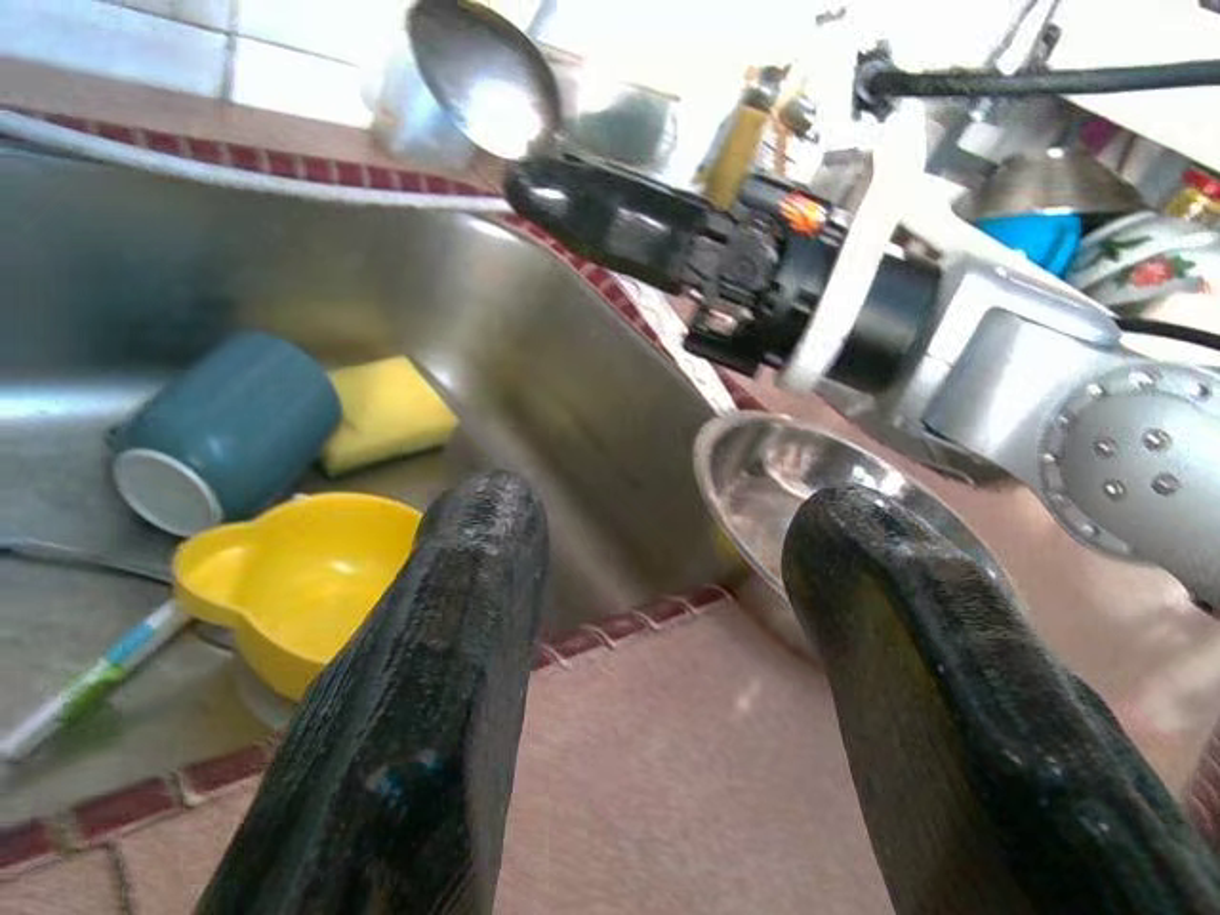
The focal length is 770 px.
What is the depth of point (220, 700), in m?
0.32
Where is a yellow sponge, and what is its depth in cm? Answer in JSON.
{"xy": [395, 414], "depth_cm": 48.8}
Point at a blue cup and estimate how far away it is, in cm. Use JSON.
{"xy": [231, 433], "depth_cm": 36.6}
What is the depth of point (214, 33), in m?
0.42
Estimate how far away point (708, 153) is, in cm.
57.1
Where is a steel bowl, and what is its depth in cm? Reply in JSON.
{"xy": [759, 462], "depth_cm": 33.0}
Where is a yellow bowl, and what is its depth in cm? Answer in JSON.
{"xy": [294, 576], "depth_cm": 34.4}
